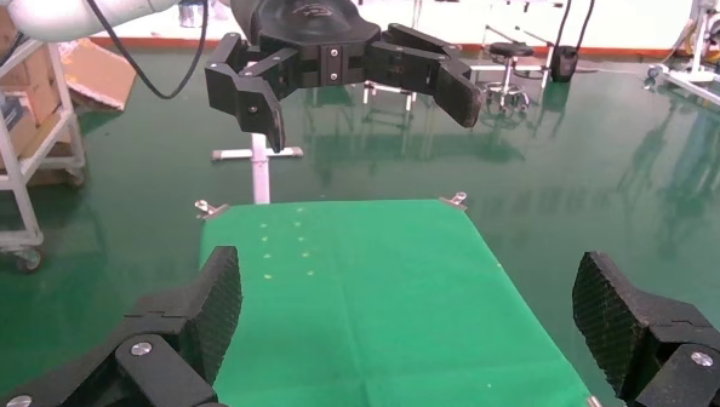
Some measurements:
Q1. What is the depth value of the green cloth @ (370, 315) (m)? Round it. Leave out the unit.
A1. 0.97

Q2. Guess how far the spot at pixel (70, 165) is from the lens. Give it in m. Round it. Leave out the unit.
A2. 2.80

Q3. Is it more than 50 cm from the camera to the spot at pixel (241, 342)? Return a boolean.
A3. True

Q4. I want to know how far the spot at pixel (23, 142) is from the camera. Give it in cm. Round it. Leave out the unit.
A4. 220

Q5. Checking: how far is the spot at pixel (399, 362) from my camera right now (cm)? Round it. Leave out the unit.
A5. 87

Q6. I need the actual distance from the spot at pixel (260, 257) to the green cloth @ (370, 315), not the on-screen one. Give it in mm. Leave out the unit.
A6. 303

